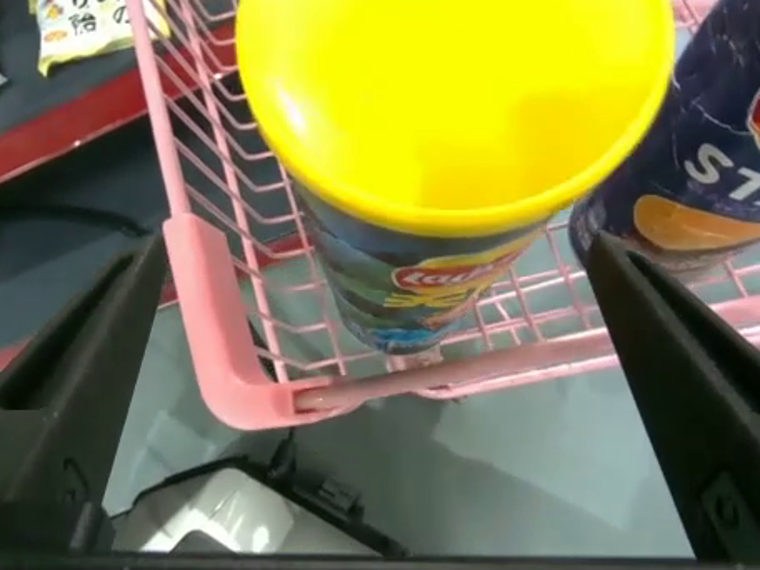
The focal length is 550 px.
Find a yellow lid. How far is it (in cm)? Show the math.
Location: (457, 87)
Opposite edges: (250, 103), (659, 103)
Span in the image = 659 - 250 = 409 px
Real span ~ 6.2 cm
Depth = focal length * real span / span in the image = 550 * 6.2 / 409 = 8.3 cm
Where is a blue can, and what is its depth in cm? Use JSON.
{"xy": [745, 162], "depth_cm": 14.7}
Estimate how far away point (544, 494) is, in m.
0.786
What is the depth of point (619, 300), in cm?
10.9
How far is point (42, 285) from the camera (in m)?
0.937
